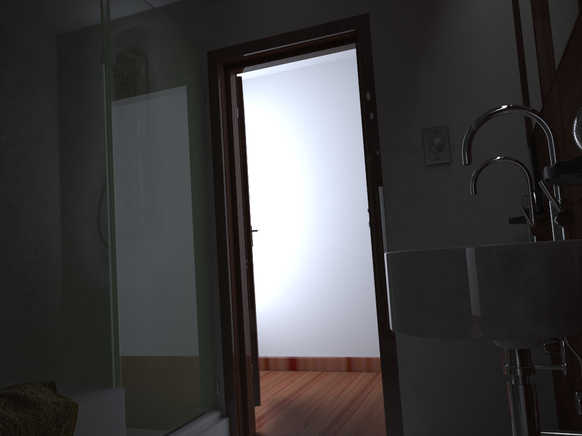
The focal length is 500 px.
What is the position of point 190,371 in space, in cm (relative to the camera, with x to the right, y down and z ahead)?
(-46, 70, 231)

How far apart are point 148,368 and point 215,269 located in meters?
0.66

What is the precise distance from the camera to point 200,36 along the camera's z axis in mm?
2681

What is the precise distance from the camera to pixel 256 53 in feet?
8.46

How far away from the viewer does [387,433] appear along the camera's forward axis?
228cm

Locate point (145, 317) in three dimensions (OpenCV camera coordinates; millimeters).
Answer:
(-591, 405, 2044)

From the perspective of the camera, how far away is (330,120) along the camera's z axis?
4061 millimetres

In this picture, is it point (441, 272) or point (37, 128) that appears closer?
point (441, 272)

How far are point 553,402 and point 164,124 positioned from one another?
201cm

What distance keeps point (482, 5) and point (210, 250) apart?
5.56 feet

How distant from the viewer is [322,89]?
13.5ft

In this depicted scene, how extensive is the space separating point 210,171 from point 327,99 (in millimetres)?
1788

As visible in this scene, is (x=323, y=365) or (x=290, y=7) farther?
(x=323, y=365)

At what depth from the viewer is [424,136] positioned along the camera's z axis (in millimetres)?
2214

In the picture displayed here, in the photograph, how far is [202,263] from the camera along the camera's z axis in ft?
8.17

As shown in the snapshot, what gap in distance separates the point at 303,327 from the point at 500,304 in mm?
3255

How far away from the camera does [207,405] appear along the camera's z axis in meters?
2.41

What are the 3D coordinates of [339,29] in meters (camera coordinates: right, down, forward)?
(0.23, -0.90, 2.40)

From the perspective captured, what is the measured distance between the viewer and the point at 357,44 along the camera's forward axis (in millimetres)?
2443

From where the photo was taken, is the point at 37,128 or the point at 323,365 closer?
the point at 37,128

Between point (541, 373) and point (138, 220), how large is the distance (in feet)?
5.67

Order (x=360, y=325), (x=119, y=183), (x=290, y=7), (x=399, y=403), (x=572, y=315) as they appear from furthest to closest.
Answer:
(x=360, y=325), (x=290, y=7), (x=399, y=403), (x=119, y=183), (x=572, y=315)

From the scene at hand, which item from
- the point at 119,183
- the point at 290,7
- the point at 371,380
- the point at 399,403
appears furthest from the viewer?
the point at 371,380
